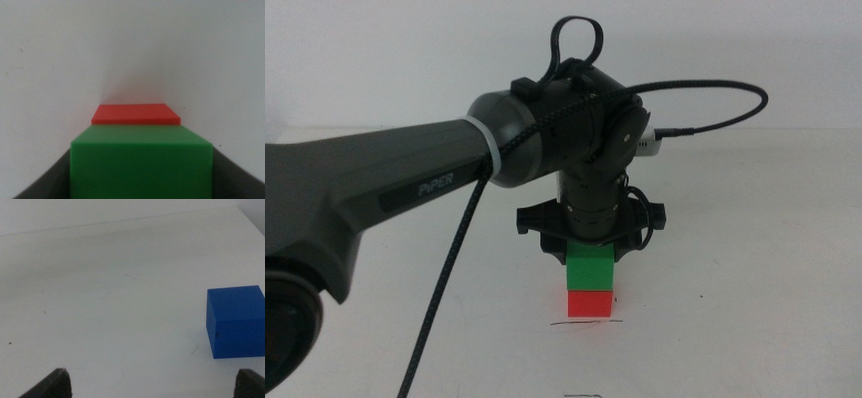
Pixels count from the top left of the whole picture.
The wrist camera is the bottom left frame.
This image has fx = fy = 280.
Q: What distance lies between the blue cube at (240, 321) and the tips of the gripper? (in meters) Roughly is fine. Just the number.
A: 0.16
